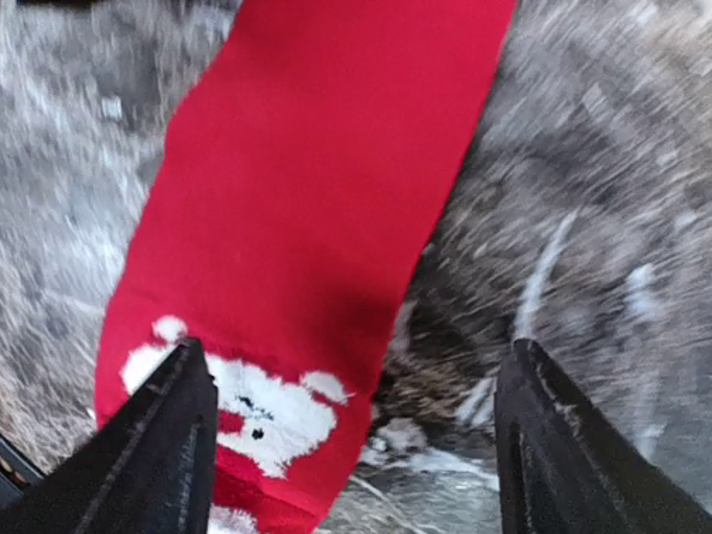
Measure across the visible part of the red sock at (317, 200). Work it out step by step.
Physical size ≈ 8.2 cm
Endpoints: (165, 147), (428, 240)
Size in pixels = √((428 - 165)² + (240 - 147)²) = 279 px
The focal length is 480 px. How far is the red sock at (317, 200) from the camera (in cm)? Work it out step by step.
Depth = focal length × physical size / size in pixels = 480 × 8.2 / 279 = 14.1 cm
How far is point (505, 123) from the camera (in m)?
0.137
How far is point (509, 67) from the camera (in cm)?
13.9
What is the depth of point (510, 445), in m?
0.075
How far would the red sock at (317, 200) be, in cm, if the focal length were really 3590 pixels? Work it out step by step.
Depth = focal length × physical size / size in pixels = 3590 × 8.2 / 279 = 105.5 cm
